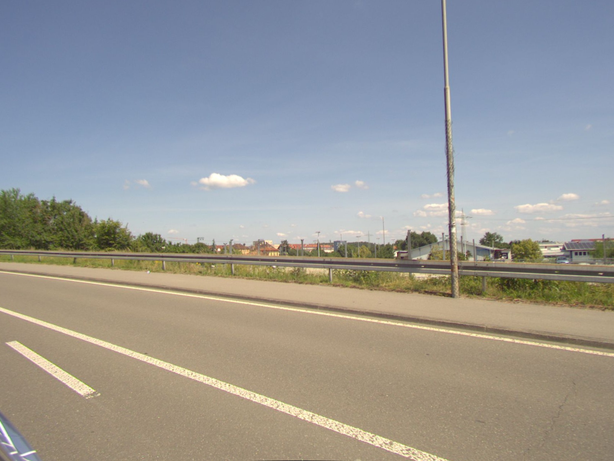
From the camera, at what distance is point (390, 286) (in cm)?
988

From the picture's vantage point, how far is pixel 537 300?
7.49 m

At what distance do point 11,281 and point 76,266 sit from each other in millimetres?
5296

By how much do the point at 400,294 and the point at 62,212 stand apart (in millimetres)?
31330

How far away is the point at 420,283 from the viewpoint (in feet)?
31.5

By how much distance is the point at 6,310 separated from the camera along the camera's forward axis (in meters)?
8.00

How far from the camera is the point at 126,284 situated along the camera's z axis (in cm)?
1198

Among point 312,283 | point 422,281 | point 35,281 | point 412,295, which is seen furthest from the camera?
point 35,281

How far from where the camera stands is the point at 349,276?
38.5ft

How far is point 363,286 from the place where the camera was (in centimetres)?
1016

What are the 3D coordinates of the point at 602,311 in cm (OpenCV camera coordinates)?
(502, 134, 659)

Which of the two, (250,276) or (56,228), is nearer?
(250,276)

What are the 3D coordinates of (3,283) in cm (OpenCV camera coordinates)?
(-1093, 186, 1360)

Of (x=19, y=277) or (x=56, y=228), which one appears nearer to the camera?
(x=19, y=277)

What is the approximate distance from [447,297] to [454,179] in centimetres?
247

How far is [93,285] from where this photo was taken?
496 inches

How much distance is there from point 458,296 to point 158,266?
12.2 m

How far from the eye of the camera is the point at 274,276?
41.3 ft

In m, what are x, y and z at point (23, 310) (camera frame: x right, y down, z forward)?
(-6.00, 1.64, 8.02)

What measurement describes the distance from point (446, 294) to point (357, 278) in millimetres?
3046

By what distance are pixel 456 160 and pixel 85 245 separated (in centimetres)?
2565

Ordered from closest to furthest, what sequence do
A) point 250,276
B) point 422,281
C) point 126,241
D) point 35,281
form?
point 422,281 < point 250,276 < point 35,281 < point 126,241

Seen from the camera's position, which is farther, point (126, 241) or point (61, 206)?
point (61, 206)
